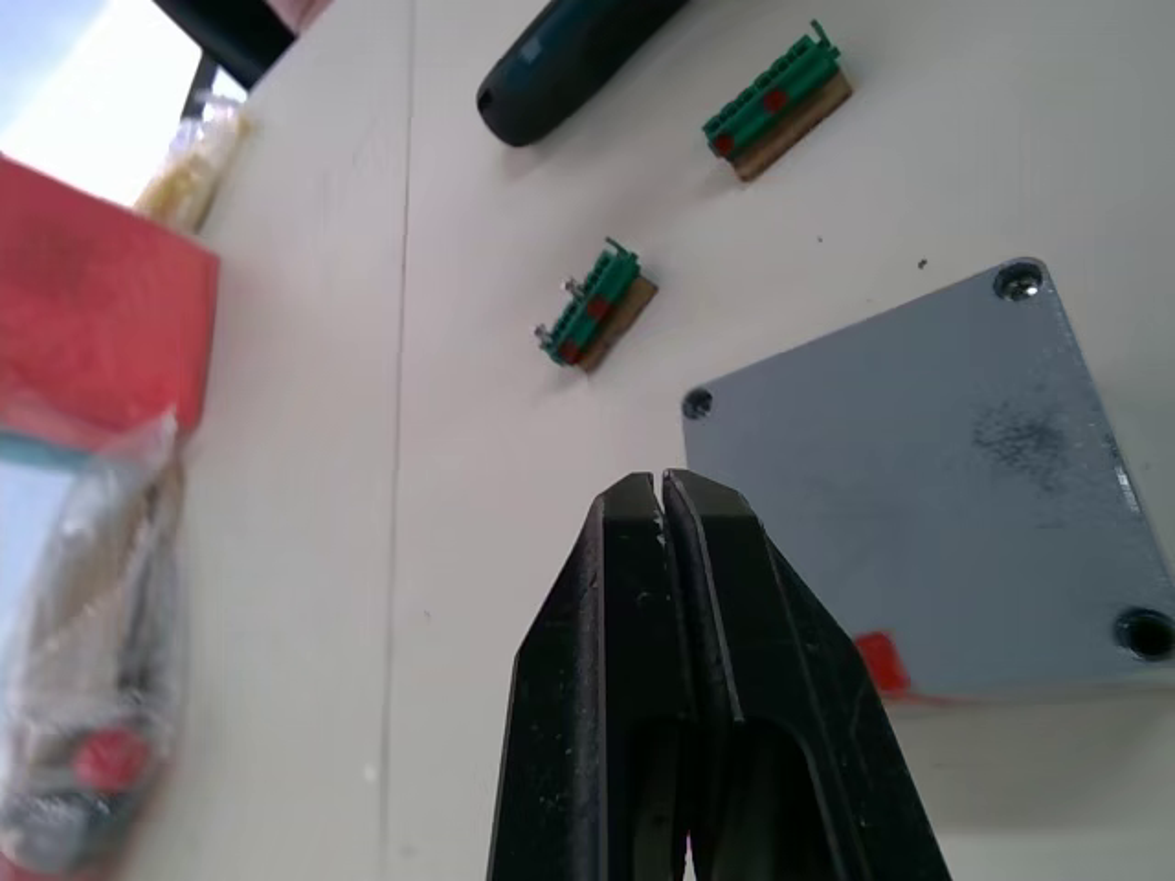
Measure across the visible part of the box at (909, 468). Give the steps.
Actual span ≈ 7.0 cm
Edges: (852, 325), (1002, 698)
Span in pixels = √((1002 − 852)² + (698 − 325)²) = 402 px
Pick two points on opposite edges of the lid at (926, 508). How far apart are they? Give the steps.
Actual span ≈ 6.9 cm
Edges: (852, 325), (1002, 696)
Span in pixels = √((1002 − 852)² + (696 − 325)²) = 400 px
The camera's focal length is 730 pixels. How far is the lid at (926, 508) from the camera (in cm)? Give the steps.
Distance from the camera = focal length × actual span ÷ span in pixels = 730 × 6.9 ÷ 400 = 12.6 cm
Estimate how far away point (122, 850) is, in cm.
35.8
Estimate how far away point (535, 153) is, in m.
0.330
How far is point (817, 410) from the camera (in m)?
0.138
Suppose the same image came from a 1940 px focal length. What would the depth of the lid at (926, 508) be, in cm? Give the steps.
Distance from the camera = focal length × actual span ÷ span in pixels = 1940 × 6.9 ÷ 400 = 33.5 cm
